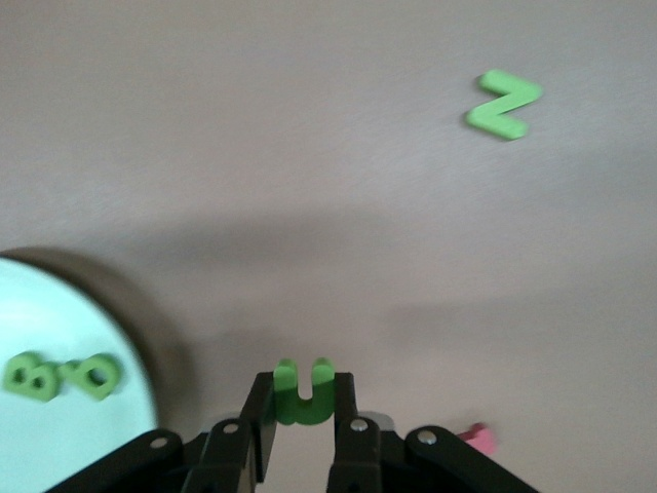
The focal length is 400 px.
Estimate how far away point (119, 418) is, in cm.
24.6
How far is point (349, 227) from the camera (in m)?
0.233
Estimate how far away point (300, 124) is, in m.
0.226
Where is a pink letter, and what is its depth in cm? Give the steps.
Pixel: (481, 439)
Edge pixels: (468, 428), (496, 446)
Size in pixels = sqrt((496 - 468)^2 + (446 - 428)^2) = 33 px
Actual size: about 1.9 cm
Depth = focal length * actual size / size in pixels = 400 * 1.9 / 33 = 23.0 cm
